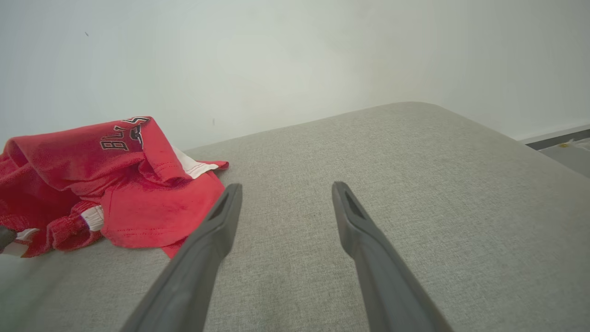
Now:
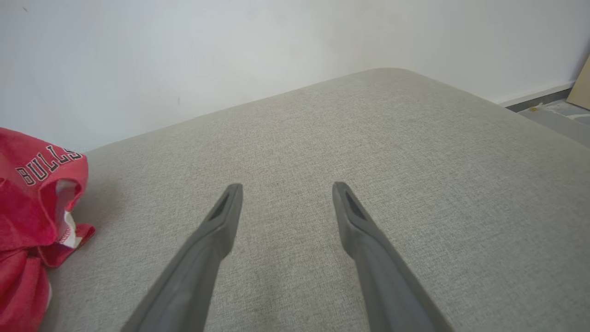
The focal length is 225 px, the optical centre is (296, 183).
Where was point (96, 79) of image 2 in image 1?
[139, 97]
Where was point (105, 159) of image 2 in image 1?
hidden
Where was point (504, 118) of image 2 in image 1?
[534, 165]
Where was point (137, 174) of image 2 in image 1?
hidden
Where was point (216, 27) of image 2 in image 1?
[253, 57]
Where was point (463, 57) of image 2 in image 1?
[488, 93]
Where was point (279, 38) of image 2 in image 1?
[310, 69]
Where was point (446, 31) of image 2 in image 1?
[472, 68]
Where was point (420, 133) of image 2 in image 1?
[449, 175]
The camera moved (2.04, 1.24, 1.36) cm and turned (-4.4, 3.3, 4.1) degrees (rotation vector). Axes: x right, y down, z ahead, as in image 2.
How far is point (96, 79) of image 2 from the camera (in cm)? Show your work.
In image 1: (139, 97)
Lens distortion: too large to triangulate
Depth: about 47.5 cm
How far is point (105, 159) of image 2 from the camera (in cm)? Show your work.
In image 1: hidden, so can't triangulate
Depth: about 32.2 cm
